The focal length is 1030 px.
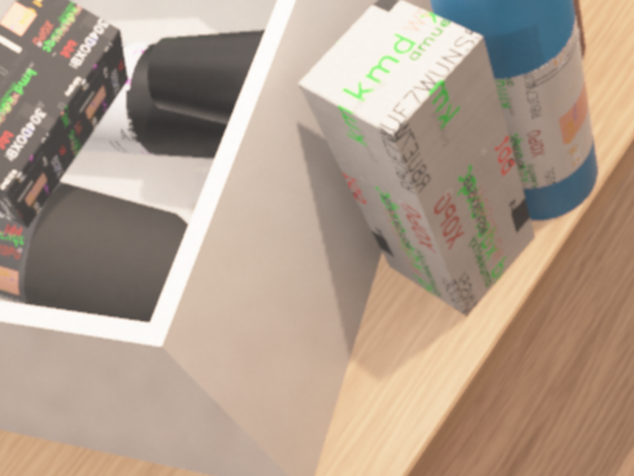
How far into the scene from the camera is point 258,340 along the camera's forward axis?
0.570 meters

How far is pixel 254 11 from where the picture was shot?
905 millimetres

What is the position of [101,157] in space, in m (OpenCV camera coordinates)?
(-0.182, -0.068, 0.870)

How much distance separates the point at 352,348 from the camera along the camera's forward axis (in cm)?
70.0

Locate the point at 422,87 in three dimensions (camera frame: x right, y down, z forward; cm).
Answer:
(5.4, -7.7, 53.7)

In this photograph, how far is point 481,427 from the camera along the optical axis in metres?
1.307

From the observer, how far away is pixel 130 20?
3.120 feet

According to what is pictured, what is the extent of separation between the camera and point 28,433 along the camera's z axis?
739 millimetres

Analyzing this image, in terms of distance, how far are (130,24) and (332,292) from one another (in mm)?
411

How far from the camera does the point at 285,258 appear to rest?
59.3 cm

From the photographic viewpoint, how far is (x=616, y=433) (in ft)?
4.105

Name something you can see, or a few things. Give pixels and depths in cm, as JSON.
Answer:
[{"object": "box", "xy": [27, 103], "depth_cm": 60.2}]
